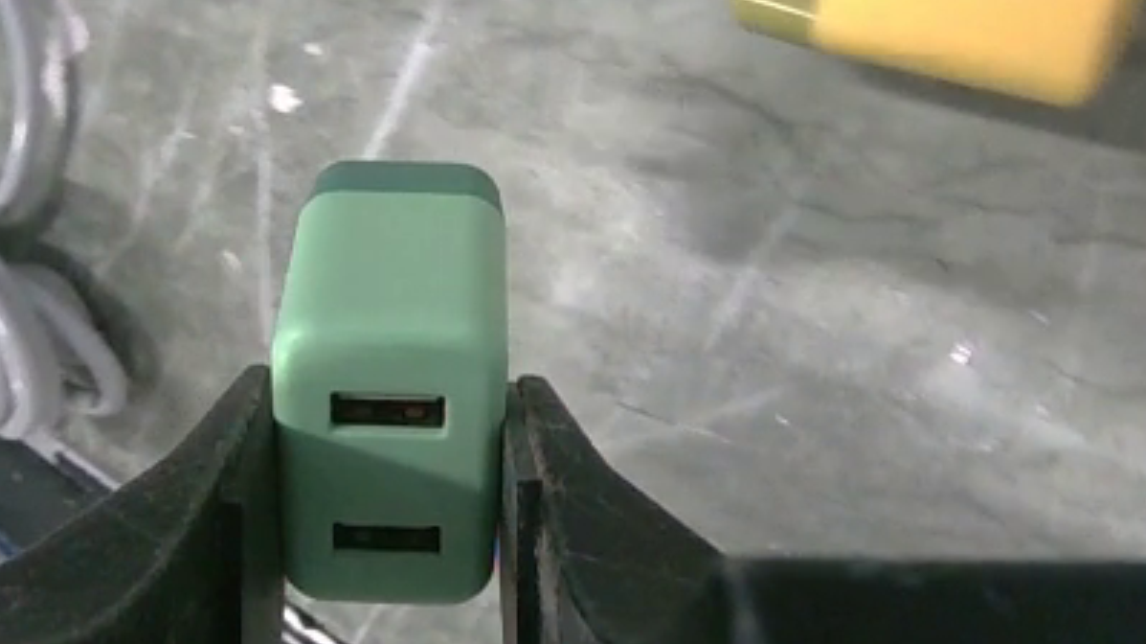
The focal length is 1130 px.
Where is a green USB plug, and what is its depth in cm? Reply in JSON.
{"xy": [389, 378], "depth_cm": 12.3}
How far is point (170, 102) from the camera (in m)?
0.268
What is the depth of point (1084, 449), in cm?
15.9
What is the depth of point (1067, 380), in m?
0.158
